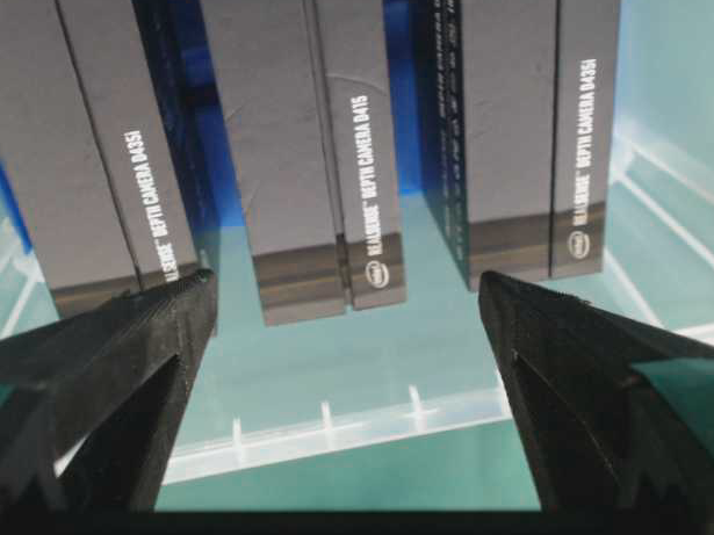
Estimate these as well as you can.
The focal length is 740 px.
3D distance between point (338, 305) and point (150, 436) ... 14.9cm
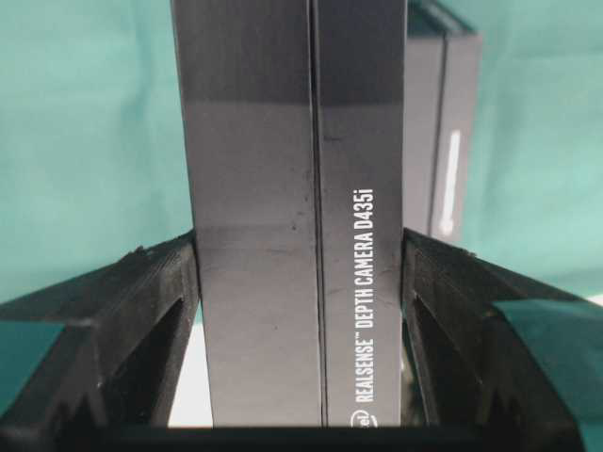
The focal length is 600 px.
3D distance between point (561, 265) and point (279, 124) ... 45.8cm
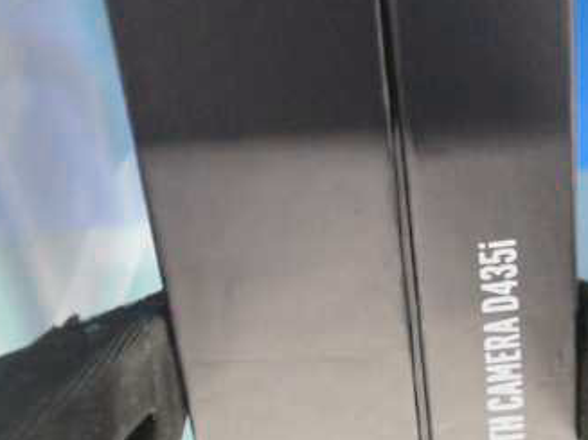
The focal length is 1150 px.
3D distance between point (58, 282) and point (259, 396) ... 9.2cm
